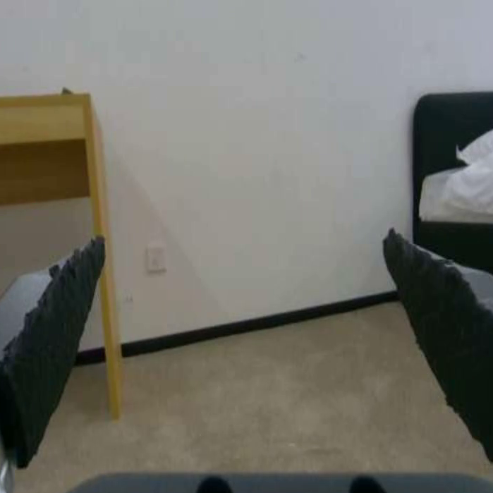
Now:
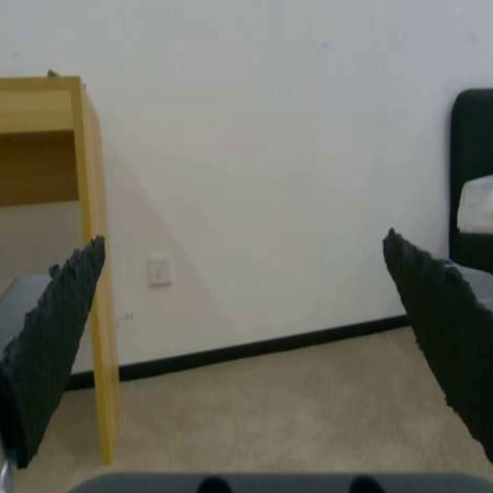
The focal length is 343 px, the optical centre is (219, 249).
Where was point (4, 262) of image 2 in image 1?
[17, 253]
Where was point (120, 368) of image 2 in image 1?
[123, 345]
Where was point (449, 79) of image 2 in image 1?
[411, 85]
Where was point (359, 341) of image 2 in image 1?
[333, 319]
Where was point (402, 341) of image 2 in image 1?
[371, 317]
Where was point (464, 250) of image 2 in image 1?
[426, 237]
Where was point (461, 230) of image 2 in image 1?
[422, 219]
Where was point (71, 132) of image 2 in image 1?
[83, 140]
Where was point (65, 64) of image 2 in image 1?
[70, 77]
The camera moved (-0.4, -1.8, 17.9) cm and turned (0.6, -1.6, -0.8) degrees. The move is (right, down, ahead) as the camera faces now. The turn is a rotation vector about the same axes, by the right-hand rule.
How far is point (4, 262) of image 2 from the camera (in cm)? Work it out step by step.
Match in image 1: (17, 253)
Lens distortion: small
Corrected for the turn = (17, 253) rotated by (-0.6, 1.6, 0.8) degrees = (30, 254)
Disparity in x = 30 - 4 = 26 px
Pixels from centre = 30 - 219 = -189 px
Depth = (focal length * move right - pixels from centre * move ahead) / disparity = (343 * (-0.4) - (-189) * 17.9) / 26 = (-137.2 - (-3383.1)) / 26 = 3245.9 / 26 = 124.8 cm
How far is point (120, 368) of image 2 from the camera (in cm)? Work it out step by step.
Match in image 1: (123, 345)
Lens distortion: small, but non-square pixels can throw off triangulation
Depth by eye ≈ 133.0 cm
